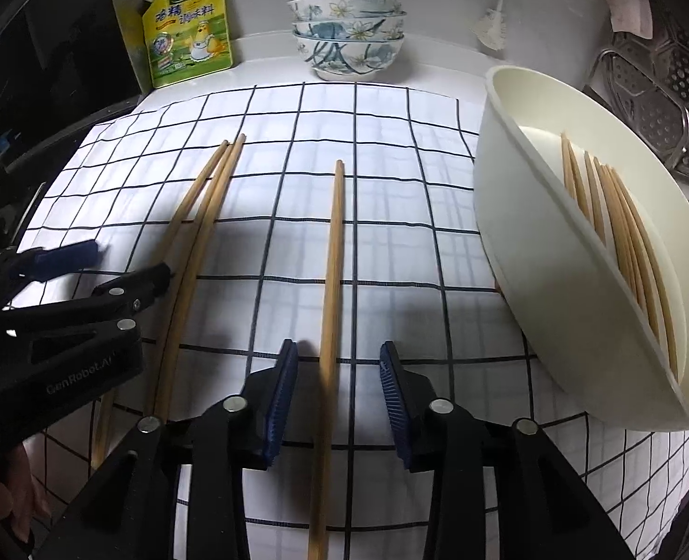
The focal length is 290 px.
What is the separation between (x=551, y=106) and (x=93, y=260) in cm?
39.6

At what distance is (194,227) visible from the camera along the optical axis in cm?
15.7

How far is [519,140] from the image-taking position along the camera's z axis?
8.6 centimetres

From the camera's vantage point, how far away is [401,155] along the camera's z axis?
195mm

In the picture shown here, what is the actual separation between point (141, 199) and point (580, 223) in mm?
252

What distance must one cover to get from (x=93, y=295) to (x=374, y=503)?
0.479 ft

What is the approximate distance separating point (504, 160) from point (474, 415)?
0.116 meters

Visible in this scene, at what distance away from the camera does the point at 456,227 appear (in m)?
0.166

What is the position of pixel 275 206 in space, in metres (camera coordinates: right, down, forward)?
(-0.041, -0.044, 0.166)

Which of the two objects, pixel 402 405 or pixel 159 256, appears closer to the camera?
pixel 402 405

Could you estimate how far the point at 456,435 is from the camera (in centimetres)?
6.4

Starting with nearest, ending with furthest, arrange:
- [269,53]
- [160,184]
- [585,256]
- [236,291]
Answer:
1. [585,256]
2. [236,291]
3. [160,184]
4. [269,53]

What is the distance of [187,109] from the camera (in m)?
0.214

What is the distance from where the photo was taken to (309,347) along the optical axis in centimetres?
12.8

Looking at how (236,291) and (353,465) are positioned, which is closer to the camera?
(353,465)

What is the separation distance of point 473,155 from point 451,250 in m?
0.105

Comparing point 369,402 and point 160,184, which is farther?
point 160,184

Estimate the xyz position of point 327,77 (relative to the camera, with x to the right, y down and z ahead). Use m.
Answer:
(-0.016, -0.215, 0.250)

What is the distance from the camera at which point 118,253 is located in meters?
0.148

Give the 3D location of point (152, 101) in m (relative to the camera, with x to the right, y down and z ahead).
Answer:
(-0.251, -0.238, 0.262)

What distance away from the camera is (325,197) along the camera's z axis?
171 mm

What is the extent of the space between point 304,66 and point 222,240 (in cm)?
27.8

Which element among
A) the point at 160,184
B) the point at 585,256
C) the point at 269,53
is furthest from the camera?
the point at 269,53
